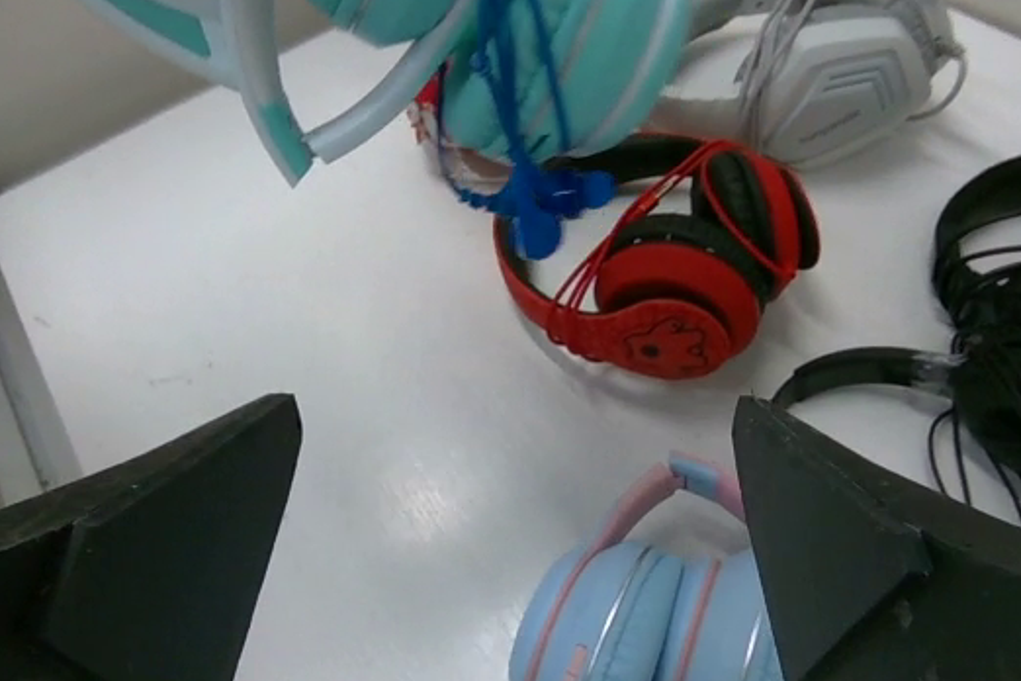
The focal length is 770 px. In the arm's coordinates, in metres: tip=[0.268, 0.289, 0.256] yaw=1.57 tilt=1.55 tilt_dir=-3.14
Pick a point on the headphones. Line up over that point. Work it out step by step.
Headphones: at (683, 284)
Going straight down, the gripper lands at: (578, 655)
Error right in the picture ≈ 0.055 m
Error up in the picture ≈ 0.166 m
Picture right, in the arm's axes = (cos(yaw), sin(yaw)) = (cos(1.57), sin(1.57)) = (0.001, 1.000)
Picture up, in the arm's axes = (-sin(yaw), cos(yaw)) = (-1.000, 0.001)
Move = error right × picture right + error up × picture up = 0.055 × (0.001, 1.000) + 0.166 × (-1.000, 0.001) = (-0.166, 0.055) m
Target = tip + move = (0.268, 0.289) + (-0.166, 0.055) = (0.102, 0.344) m
Length of the move = √((-0.166)² + 0.055²) = 0.175 m
Lined up before moving (within 0.02 m)? 0.175 ≥ 0.02, so no
